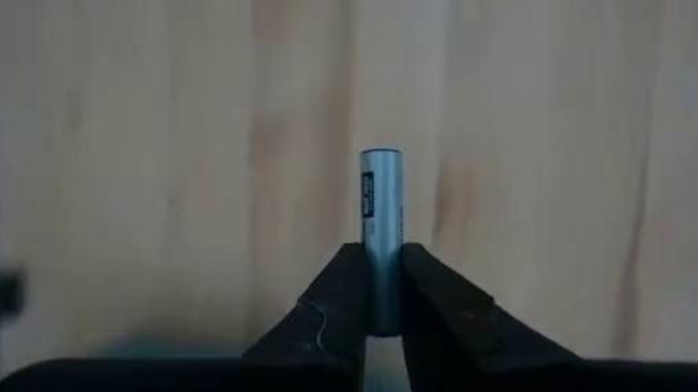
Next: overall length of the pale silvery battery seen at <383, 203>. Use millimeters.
Looks like 42 mm.
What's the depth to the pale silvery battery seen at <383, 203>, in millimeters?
The camera is 105 mm from the pale silvery battery seen at <383, 203>.
